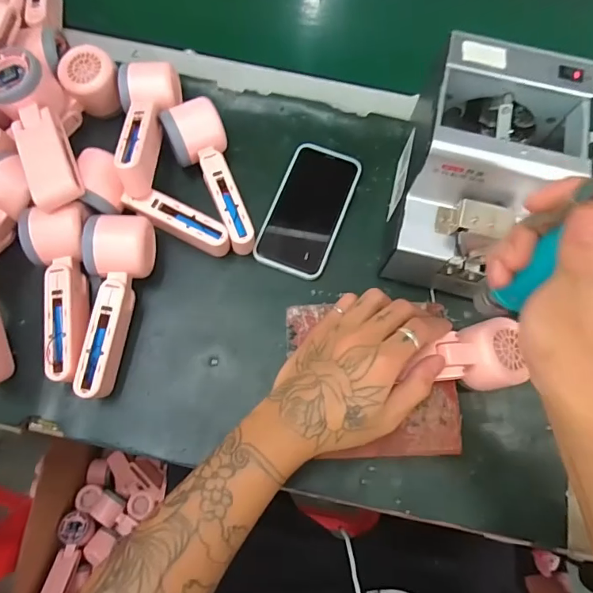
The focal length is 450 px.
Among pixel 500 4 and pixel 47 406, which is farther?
pixel 500 4

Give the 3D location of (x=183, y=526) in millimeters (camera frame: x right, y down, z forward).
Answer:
(-79, 161, 321)

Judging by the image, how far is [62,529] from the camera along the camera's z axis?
34.88 inches

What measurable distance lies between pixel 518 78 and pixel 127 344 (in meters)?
0.41

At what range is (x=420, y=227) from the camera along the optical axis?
0.39 m

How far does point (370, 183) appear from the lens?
486mm

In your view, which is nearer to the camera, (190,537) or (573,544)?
(190,537)

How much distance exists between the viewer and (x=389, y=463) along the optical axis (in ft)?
1.35

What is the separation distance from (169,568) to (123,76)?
1.447 feet

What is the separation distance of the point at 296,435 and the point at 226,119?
362 mm

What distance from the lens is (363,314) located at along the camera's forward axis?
36.0 centimetres

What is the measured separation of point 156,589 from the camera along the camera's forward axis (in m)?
0.31

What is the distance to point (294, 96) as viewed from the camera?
508 mm

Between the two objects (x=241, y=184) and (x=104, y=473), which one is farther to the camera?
(x=104, y=473)

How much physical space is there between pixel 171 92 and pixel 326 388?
0.34m

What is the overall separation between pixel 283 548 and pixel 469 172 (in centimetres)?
48.3

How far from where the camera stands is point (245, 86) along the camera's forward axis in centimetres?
50.9

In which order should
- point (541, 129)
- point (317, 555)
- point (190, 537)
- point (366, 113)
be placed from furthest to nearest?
point (317, 555) > point (366, 113) > point (541, 129) > point (190, 537)

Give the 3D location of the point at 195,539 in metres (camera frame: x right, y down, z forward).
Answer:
(-0.070, 0.168, 0.317)

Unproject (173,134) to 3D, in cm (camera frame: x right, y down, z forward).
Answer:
(-12.1, -16.0, 44.0)

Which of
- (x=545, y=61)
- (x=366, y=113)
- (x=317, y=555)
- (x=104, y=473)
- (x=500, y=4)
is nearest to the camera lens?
(x=545, y=61)

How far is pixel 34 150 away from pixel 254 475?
1.120ft

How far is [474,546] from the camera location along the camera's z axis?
0.53m
